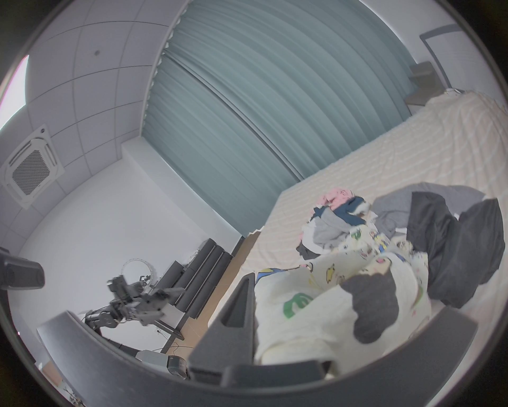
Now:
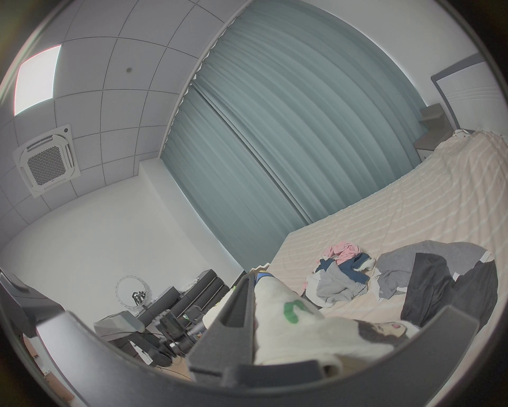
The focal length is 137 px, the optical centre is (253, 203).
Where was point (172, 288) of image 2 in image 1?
[175, 262]
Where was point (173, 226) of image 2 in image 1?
[166, 202]
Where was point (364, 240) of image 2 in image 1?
[357, 187]
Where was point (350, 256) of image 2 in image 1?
[343, 200]
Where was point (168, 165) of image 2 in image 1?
[152, 141]
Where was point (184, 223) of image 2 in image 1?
[176, 197]
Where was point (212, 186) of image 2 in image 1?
[199, 155]
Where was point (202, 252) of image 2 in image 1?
[199, 223]
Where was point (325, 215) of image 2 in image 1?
[316, 170]
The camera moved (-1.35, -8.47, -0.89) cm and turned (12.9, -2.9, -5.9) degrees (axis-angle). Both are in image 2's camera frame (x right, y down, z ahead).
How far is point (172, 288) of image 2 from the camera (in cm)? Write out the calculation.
Match in image 1: (175, 262)
Lens distortion: too large to triangulate
Estimated depth ≈ 156.0 cm
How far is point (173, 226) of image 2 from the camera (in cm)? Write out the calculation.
Match in image 1: (166, 202)
Lens distortion: too large to triangulate
Estimated depth ≈ 217.4 cm
